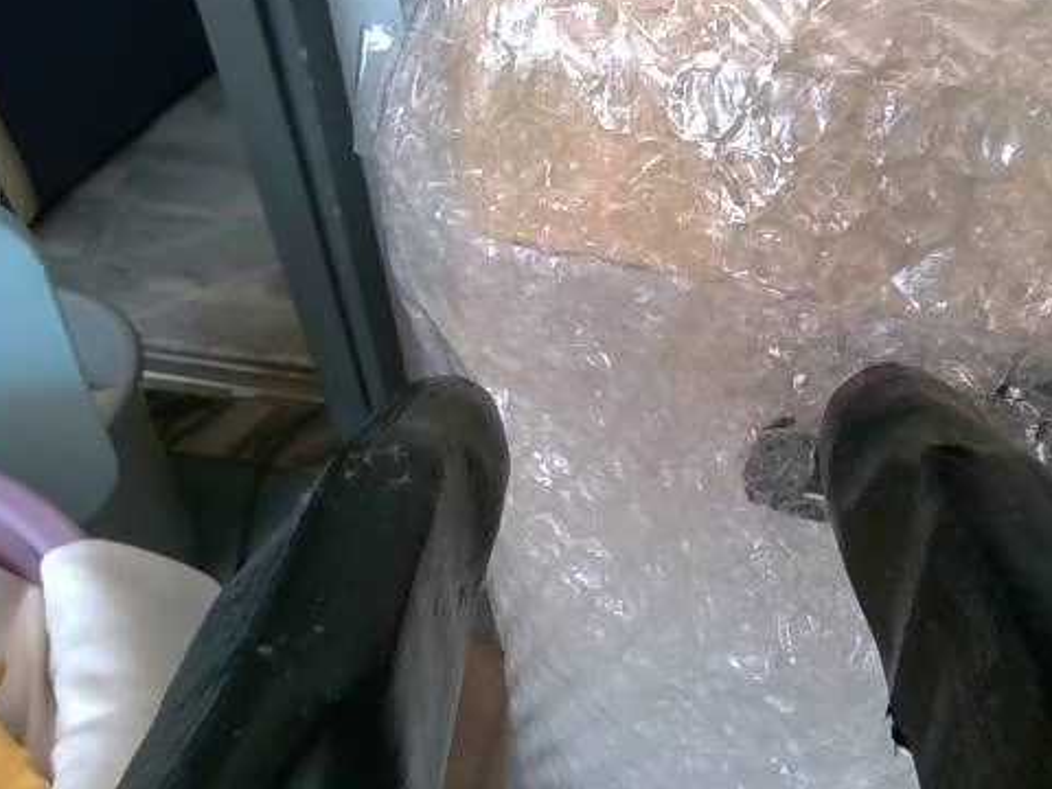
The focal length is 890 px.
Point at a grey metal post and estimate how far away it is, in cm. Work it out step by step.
Location: (286, 128)
Endpoints: (241, 142), (348, 109)
Size in pixels = √((348 − 241)² + (142 − 109)²) = 112 px
Actual size ≈ 9.2 cm
Depth = focal length × actual size ÷ size in pixels = 890 × 9.2 ÷ 112 = 73.1 cm
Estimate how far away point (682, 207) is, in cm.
11.2
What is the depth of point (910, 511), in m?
0.079
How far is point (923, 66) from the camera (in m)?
0.100
